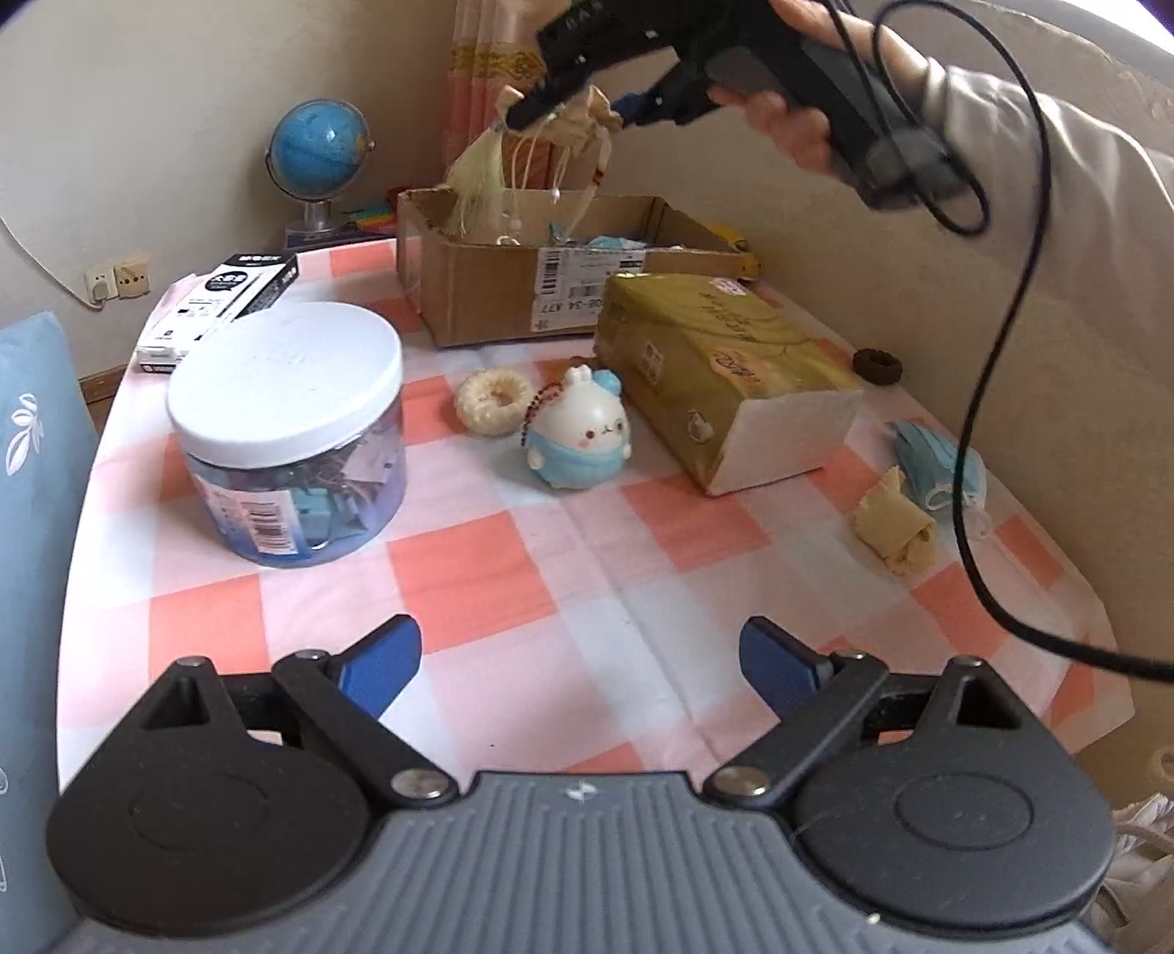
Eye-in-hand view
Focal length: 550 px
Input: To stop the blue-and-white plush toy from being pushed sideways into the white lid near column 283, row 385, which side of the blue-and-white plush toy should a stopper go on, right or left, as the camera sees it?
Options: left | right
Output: left
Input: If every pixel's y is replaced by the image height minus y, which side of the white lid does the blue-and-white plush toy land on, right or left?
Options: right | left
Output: right
